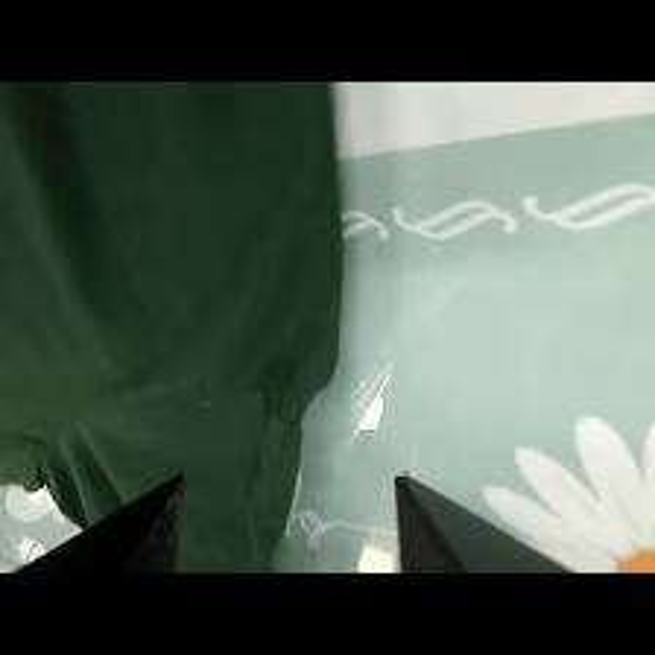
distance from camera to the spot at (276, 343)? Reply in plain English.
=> The spot at (276, 343) sits 9.2 inches from the camera.
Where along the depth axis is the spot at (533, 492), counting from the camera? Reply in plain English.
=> The spot at (533, 492) lies at roughly 8.1 inches from the camera.
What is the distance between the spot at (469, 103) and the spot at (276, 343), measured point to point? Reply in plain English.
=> The spot at (469, 103) and the spot at (276, 343) are 4.1 inches apart.
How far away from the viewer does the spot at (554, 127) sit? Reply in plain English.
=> In camera coordinates, the spot at (554, 127) has a depth of 5.9 inches.
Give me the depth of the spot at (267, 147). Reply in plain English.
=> The spot at (267, 147) lies at roughly 7.7 inches from the camera.
